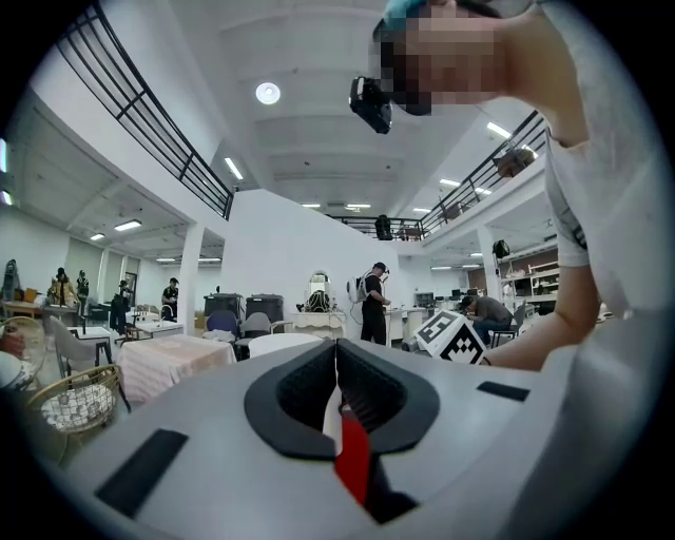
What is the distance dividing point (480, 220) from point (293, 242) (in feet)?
12.901

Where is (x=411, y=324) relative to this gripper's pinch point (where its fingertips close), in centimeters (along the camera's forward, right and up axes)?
(256.7, 140.5, -104.5)

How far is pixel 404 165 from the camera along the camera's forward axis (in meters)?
4.914

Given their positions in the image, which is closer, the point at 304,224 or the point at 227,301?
the point at 227,301

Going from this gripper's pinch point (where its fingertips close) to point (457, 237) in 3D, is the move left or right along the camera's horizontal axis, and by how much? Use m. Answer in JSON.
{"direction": "right", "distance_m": 2.915}

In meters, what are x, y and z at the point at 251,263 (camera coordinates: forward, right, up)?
(3.216, -1.810, 0.039)

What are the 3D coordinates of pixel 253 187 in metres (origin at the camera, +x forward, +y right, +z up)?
(5.432, -3.161, 3.020)

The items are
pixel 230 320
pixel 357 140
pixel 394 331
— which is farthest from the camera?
pixel 357 140

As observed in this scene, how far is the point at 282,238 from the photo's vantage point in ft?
10.904

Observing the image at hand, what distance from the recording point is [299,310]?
9.247 ft

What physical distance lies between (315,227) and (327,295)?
152.3cm

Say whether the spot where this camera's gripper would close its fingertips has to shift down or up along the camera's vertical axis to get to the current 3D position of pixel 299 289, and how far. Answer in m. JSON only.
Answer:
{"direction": "down", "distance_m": 0.441}

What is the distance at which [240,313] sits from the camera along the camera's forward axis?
2.719m

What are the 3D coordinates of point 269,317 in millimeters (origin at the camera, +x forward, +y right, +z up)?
(2344, -1039, -840)

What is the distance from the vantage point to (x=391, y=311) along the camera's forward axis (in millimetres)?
2810

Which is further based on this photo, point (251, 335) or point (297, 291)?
point (297, 291)

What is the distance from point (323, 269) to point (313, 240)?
64.7 centimetres

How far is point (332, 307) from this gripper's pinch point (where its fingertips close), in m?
2.863

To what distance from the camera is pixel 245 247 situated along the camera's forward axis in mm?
3280

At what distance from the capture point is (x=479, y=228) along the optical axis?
8.414 feet

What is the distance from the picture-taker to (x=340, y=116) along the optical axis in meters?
3.404

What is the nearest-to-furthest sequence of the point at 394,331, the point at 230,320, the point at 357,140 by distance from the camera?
the point at 230,320 < the point at 394,331 < the point at 357,140

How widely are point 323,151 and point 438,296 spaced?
6.694 metres

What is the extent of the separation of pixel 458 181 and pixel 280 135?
20.634 ft

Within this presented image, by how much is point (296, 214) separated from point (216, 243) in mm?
2232

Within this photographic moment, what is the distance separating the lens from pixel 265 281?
3.147m

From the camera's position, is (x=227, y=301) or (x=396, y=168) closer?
(x=227, y=301)
